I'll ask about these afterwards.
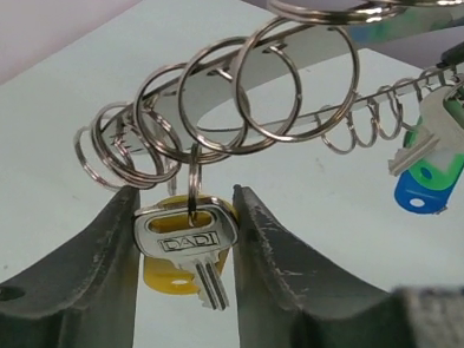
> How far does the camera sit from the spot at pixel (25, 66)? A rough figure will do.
Roughly 71 centimetres
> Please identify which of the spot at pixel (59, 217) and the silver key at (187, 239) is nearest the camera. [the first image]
The silver key at (187, 239)
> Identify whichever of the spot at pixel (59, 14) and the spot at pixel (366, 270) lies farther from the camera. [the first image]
The spot at pixel (59, 14)
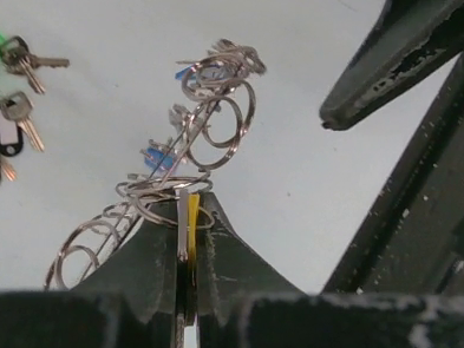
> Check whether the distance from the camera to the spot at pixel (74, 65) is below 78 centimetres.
Yes
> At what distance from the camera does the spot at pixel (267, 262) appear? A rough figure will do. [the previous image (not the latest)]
Roughly 9 centimetres
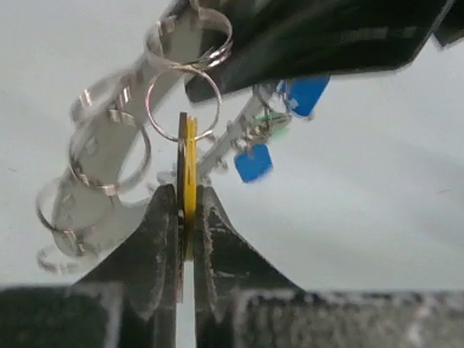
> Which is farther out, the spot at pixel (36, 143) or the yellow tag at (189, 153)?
The spot at pixel (36, 143)
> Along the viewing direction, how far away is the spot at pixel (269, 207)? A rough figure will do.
Roughly 50 centimetres
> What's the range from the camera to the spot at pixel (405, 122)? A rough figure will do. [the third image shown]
Roughly 56 centimetres
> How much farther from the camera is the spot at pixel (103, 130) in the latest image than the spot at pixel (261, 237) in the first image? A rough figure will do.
4 centimetres
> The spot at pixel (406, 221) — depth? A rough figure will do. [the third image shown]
Roughly 50 centimetres
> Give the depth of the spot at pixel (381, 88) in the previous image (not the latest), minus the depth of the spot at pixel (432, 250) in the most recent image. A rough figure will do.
-38 centimetres
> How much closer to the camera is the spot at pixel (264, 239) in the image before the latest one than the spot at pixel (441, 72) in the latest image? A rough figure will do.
16 centimetres
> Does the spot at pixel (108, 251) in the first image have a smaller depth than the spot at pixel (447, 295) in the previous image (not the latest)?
Yes
